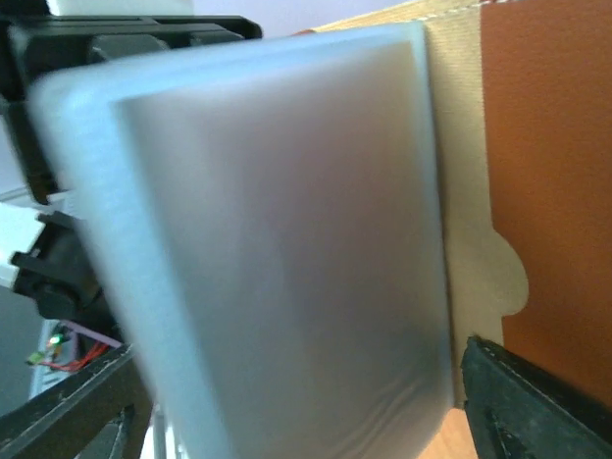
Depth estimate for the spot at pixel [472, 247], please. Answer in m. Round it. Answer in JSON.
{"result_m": 0.08}
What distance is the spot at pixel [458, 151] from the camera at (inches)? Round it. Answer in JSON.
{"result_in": 3}
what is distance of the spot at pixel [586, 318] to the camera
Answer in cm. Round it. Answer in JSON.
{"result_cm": 6}
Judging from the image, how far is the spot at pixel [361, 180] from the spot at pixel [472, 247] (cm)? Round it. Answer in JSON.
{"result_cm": 3}
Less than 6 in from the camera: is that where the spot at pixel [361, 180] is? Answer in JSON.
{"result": true}
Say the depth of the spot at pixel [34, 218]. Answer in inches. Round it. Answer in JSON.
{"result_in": 14}
